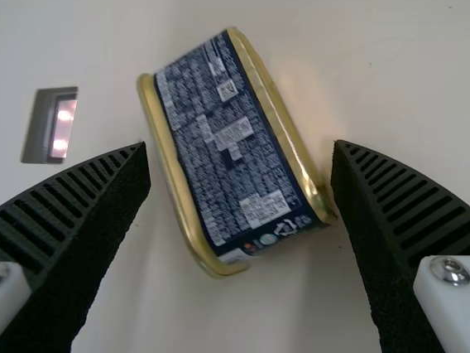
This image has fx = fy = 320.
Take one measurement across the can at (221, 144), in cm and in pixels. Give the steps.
Actual span ~ 10.2 cm
Opposite edges: (179, 58), (270, 245)
Span in pixels = sqrt((270 - 179)**2 + (245 - 58)**2) = 208 px
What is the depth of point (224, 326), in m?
0.17
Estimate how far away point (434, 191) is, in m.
0.10
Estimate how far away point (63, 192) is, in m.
0.10
